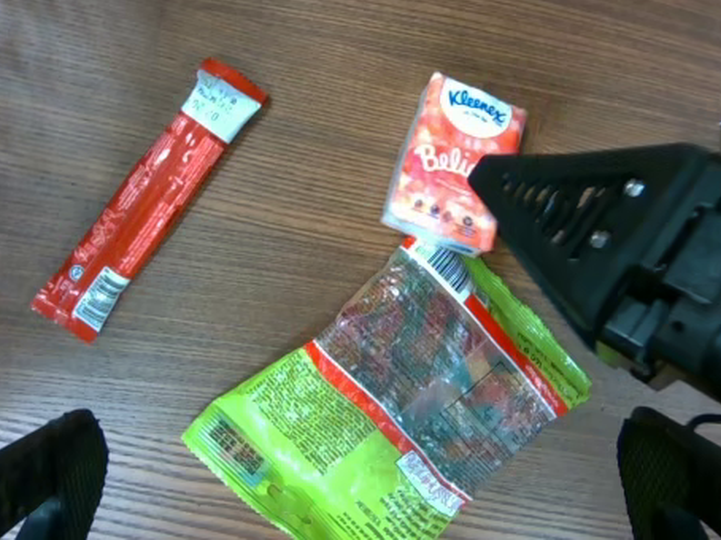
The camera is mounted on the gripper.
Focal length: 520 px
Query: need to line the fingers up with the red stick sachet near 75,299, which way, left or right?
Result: left
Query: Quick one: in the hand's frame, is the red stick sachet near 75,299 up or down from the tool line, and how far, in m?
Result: down: 0.058m
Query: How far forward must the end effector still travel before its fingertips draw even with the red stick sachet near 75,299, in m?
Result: 0.145m
